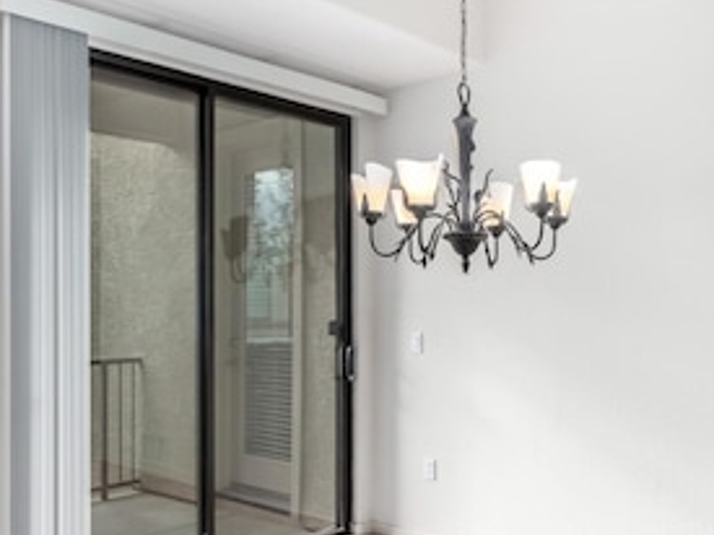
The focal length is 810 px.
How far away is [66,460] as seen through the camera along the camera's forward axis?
10.7 feet

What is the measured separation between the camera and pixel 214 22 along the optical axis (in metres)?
3.64

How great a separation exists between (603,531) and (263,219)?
2.25 meters

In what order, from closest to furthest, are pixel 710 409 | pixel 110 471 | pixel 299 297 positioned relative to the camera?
pixel 710 409 → pixel 110 471 → pixel 299 297

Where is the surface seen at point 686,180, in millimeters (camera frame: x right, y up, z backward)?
(1398, 368, -3309)

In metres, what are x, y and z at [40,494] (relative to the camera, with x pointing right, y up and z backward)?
(-1.17, -0.86, -3.20)

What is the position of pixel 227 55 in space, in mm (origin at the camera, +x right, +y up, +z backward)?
(-562, 948, -3839)

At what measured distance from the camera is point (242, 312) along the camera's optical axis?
13.6 feet

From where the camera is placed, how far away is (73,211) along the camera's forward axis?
331cm

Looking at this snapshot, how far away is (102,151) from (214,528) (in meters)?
1.80

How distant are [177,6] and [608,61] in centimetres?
185

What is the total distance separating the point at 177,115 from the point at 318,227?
0.98 metres

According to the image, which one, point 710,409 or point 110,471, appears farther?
point 110,471

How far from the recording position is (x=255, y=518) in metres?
4.19

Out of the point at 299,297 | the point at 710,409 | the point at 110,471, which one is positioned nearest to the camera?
the point at 710,409

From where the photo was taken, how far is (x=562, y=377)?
3693 mm

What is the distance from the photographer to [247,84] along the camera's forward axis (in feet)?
13.2

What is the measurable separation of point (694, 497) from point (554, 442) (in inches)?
28.0

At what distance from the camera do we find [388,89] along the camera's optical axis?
15.1 ft

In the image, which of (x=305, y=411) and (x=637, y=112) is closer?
(x=637, y=112)

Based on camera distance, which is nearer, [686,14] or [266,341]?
[686,14]

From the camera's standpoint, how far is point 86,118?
3.38 meters

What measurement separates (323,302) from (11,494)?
1.85 metres
